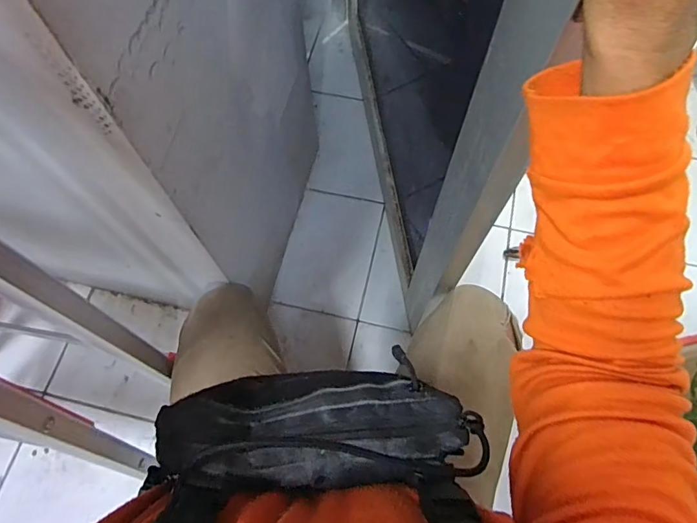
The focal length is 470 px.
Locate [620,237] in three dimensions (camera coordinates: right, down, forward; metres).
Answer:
(0.161, -0.014, 0.276)

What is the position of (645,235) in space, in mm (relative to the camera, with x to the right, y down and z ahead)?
(174, -15, 273)

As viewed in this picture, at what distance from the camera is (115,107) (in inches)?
15.51

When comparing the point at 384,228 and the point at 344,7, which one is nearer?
the point at 384,228

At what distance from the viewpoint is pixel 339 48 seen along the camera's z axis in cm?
130.7

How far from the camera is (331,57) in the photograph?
51.12 inches

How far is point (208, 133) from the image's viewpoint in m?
0.58

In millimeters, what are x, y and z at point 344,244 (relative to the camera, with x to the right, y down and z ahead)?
(-9, -38, 1078)

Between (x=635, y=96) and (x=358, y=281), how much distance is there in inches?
32.76

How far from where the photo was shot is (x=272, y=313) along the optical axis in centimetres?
101.0

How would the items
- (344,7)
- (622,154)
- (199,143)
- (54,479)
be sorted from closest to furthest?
(622,154)
(199,143)
(54,479)
(344,7)

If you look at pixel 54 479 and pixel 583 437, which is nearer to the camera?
pixel 583 437

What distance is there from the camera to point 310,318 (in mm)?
1012

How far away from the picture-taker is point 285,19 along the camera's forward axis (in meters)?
0.77

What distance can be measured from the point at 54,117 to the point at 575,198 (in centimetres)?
44.0

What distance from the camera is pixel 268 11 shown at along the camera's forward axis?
0.69 metres

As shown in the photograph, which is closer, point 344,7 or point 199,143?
point 199,143

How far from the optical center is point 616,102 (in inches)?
9.17

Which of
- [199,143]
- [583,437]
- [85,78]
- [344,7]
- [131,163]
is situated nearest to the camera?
[583,437]

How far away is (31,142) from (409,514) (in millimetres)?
501

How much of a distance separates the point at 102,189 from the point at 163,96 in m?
0.15

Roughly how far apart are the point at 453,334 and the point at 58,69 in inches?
21.19

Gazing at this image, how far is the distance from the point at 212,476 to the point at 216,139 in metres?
0.44
